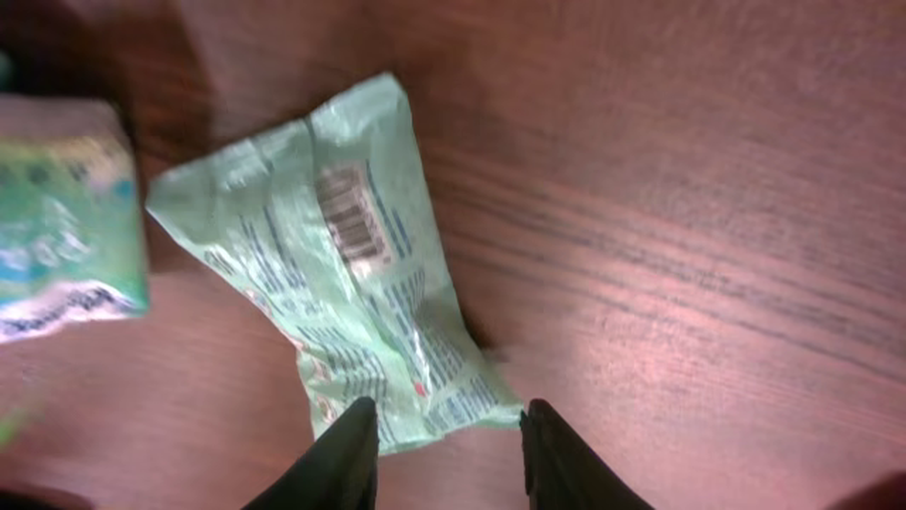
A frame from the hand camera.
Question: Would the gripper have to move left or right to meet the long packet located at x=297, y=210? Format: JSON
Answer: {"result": "left"}

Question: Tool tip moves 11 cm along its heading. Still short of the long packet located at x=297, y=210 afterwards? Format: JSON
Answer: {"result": false}

